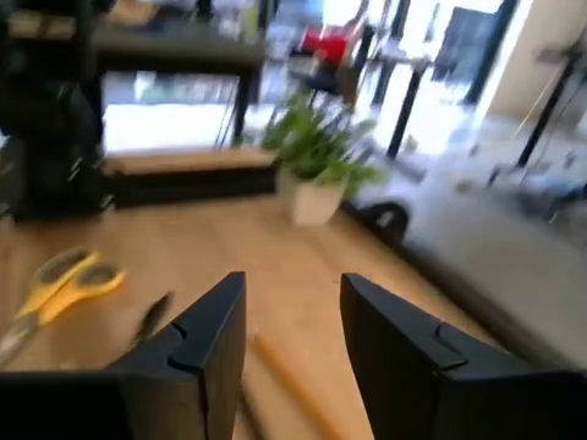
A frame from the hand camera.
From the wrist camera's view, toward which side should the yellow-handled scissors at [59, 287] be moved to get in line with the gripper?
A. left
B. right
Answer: B
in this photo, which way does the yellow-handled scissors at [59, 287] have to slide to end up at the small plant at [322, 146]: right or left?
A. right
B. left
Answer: A
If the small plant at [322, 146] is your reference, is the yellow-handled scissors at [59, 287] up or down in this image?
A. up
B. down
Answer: B
